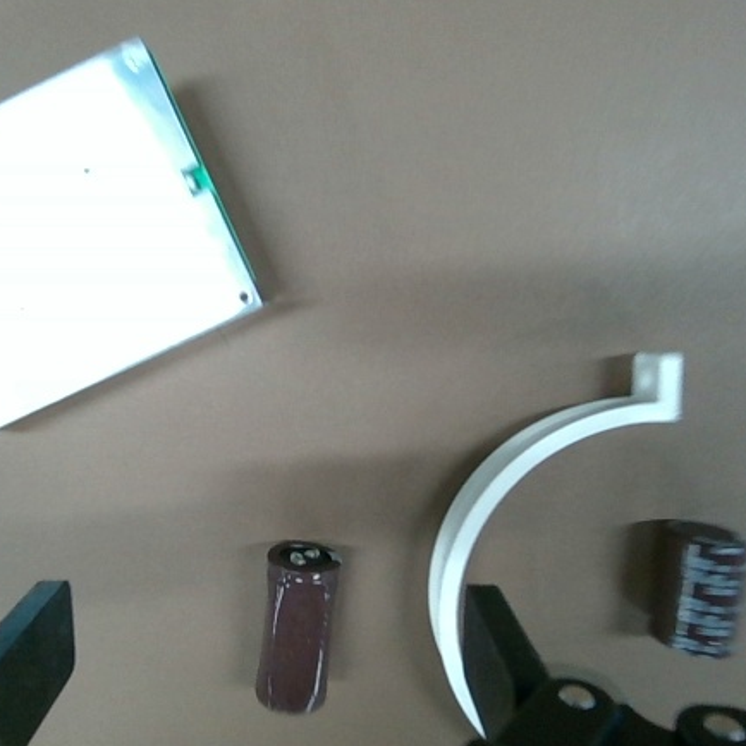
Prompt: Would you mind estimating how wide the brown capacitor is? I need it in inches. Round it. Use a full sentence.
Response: The width across the brown capacitor works out to 1 inch.

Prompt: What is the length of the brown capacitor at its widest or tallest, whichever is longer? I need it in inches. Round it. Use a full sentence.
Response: The length of the brown capacitor is about 3 inches.

